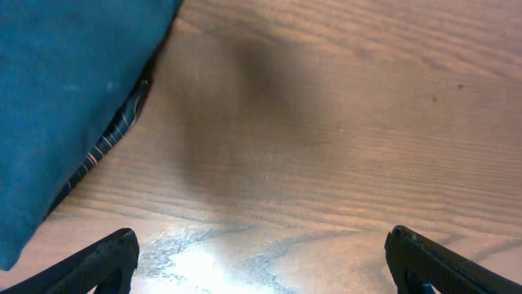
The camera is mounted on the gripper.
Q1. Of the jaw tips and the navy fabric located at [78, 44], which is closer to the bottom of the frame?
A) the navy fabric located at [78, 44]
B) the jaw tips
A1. B)

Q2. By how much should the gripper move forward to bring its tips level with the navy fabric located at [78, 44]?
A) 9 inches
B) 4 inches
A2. B)

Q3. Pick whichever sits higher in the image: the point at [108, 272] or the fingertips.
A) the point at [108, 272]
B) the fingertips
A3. B)

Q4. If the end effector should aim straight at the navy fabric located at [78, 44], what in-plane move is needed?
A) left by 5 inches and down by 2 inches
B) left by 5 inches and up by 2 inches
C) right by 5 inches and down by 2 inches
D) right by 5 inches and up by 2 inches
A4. B)

